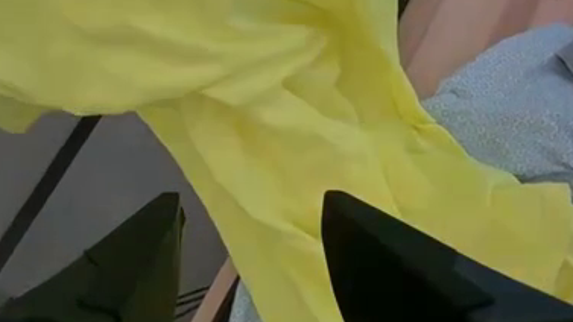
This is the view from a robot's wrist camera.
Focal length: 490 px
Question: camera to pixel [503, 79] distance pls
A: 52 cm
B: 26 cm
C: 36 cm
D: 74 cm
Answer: A

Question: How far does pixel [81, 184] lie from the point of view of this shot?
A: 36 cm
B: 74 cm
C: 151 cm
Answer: C

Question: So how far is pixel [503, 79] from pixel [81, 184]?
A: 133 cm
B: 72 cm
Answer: A

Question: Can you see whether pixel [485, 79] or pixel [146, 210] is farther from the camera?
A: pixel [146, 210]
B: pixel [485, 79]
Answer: B

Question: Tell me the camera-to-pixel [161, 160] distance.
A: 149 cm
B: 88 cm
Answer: A

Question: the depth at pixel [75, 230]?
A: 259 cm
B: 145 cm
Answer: B

